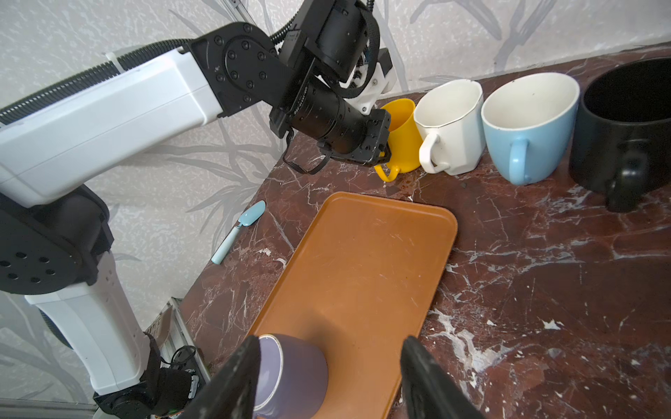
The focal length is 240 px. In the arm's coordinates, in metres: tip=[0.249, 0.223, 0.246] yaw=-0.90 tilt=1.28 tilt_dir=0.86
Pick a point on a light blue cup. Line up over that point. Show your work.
Light blue cup: at (529, 109)
Spot straight below the gripper: (451, 406)
Offset right in the image ≈ 0.199 m
Offset up in the image ≈ 0.253 m
Image right, in the arm's axes = (cos(yaw), sin(yaw)) = (cos(-0.90), sin(-0.90)) = (0.622, -0.783)
Image up, in the arm's axes = (-sin(yaw), cos(yaw)) = (0.783, 0.622)
Move = offset right · image right + offset up · image up = 0.199 · (0.622, -0.783) + 0.253 · (0.783, 0.622) = (0.322, 0.002) m
Target = tip + move = (0.249, 0.223) + (0.322, 0.002) = (0.571, 0.225) m
Distance to move = √(0.322² + 0.002²) = 0.322 m
Lined up before moving (within 0.02 m)? 0.322 ≥ 0.02, so no
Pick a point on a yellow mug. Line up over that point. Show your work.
Yellow mug: at (404, 134)
Spot straight below the gripper: (451, 406)
Offset right in the image ≈ 0.058 m, after correcting for the viewing angle (in raw pixels, the point is left of the landing spot)
Offset up in the image ≈ 0.316 m
Image right, in the arm's axes = (cos(yaw), sin(yaw)) = (cos(-0.90), sin(-0.90)) = (0.622, -0.783)
Image up, in the arm's axes = (-sin(yaw), cos(yaw)) = (0.783, 0.622)
Move = offset right · image right + offset up · image up = 0.058 · (0.622, -0.783) + 0.316 · (0.783, 0.622) = (0.284, 0.151) m
Target = tip + move = (0.249, 0.223) + (0.284, 0.151) = (0.533, 0.374) m
Distance to move = √(0.284² + 0.151²) = 0.322 m
Lined up before moving (within 0.02 m)? 0.322 ≥ 0.02, so no
